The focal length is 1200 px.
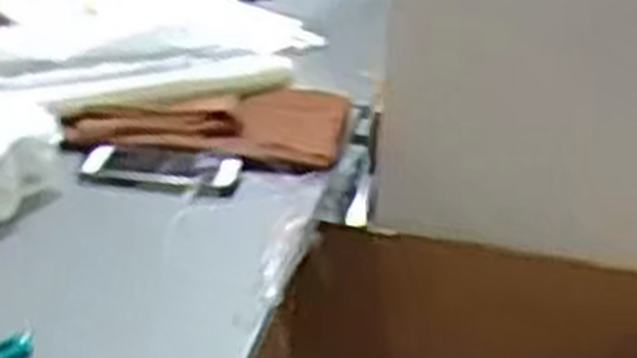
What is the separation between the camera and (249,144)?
1.073m

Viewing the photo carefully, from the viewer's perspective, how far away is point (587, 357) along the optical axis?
1377 millimetres

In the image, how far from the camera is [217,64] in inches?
46.12

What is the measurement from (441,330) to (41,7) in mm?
579

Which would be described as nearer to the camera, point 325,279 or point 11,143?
point 11,143

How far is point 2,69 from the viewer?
3.723 feet

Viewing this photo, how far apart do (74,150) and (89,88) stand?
105 mm

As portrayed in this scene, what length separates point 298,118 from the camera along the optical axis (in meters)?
1.127

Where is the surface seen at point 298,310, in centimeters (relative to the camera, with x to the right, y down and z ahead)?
(-2.1, 13.8, 126.6)

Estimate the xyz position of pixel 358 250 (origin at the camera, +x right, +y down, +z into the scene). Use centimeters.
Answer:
(4.0, 7.2, 120.5)

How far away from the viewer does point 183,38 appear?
4.724 ft

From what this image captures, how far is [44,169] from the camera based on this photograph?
3.240 ft

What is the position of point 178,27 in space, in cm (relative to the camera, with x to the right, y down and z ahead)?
(-16.7, -18.1, 143.8)

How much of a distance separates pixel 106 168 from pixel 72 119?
85mm

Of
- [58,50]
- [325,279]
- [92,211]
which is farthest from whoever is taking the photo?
[58,50]

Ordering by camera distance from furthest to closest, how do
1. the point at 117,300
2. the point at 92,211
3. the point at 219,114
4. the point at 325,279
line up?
1. the point at 325,279
2. the point at 219,114
3. the point at 92,211
4. the point at 117,300

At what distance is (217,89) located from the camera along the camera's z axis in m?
1.162

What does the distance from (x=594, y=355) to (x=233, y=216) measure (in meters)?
0.595

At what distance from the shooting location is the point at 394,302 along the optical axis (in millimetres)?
1268

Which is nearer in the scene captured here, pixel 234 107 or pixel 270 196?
pixel 270 196

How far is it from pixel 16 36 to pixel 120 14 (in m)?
0.164

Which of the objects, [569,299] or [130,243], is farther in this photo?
[569,299]

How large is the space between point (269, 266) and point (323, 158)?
185 millimetres
